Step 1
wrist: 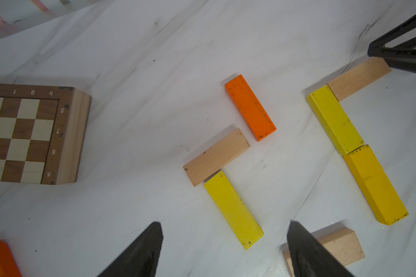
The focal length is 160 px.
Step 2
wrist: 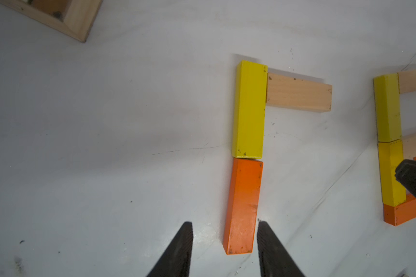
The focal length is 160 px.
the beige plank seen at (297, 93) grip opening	3 cm.
